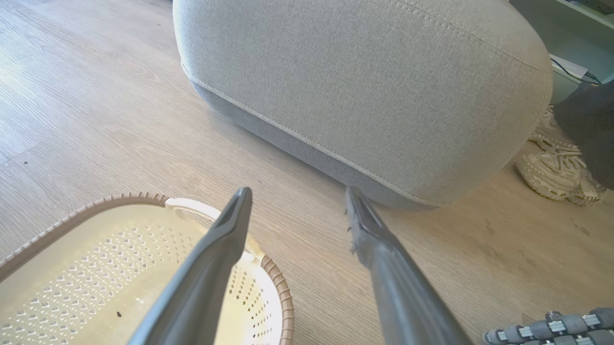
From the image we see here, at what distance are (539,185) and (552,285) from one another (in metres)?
0.313

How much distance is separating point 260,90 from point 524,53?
1.108ft

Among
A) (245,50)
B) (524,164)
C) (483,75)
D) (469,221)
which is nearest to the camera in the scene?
(483,75)

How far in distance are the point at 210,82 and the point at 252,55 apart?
4.57 inches

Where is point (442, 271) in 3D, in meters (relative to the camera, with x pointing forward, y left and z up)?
(0.436, -0.261, -0.201)

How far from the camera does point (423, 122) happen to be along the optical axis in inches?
11.50

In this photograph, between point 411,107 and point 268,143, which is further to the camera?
point 268,143

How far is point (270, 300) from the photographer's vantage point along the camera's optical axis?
8.69 inches

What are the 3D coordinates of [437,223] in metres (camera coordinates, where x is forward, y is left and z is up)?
(0.509, -0.291, -0.126)

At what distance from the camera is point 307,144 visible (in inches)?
15.95

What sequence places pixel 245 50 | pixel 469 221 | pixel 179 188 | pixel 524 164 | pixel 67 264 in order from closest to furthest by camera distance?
1. pixel 67 264
2. pixel 245 50
3. pixel 179 188
4. pixel 469 221
5. pixel 524 164

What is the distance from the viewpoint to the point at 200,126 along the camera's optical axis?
1.694ft

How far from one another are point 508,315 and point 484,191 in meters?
0.313

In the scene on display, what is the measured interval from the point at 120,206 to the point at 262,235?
8.53 inches

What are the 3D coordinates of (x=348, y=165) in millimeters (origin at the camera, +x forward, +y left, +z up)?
(388, -72, 1)

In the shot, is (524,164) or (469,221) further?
(524,164)

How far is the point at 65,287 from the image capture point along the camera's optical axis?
217 mm

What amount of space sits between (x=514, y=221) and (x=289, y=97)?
0.642 meters

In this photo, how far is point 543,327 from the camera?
0.254m

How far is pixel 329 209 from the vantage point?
1.532 ft

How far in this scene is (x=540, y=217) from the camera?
60.6 centimetres

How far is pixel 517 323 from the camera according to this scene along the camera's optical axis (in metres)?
0.400

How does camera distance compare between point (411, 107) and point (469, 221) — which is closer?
point (411, 107)
